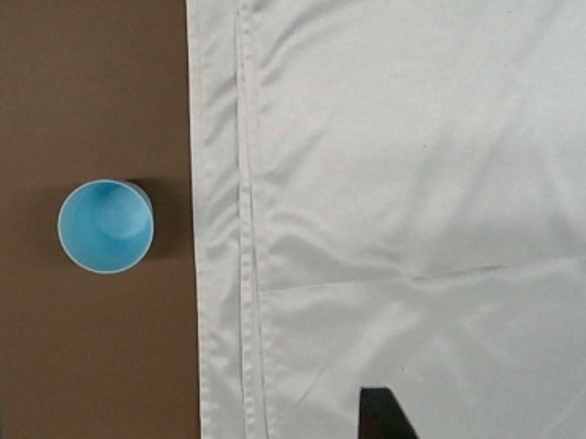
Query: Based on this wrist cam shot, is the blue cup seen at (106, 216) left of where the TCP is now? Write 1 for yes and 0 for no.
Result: 1
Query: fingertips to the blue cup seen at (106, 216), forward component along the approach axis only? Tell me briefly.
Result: Around 16.1 in to go.
